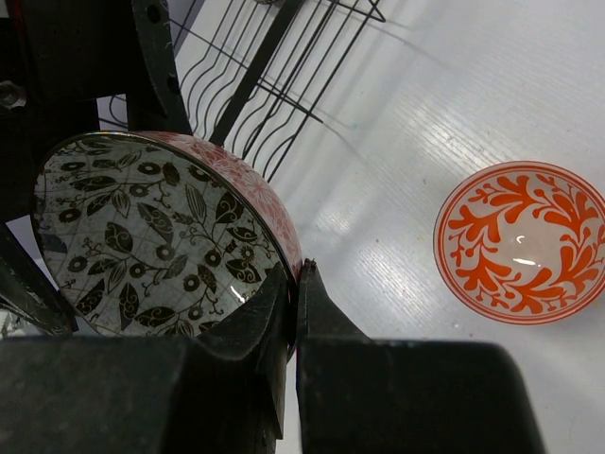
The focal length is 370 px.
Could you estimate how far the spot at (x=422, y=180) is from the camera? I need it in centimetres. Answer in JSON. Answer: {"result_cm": 36.2}
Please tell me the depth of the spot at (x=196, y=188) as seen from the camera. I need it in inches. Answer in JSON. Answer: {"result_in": 6.4}
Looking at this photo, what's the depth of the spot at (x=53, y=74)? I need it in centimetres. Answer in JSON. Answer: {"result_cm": 16.0}
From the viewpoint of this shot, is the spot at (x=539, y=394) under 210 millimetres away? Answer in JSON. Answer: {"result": false}
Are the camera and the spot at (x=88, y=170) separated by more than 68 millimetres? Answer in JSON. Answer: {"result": true}
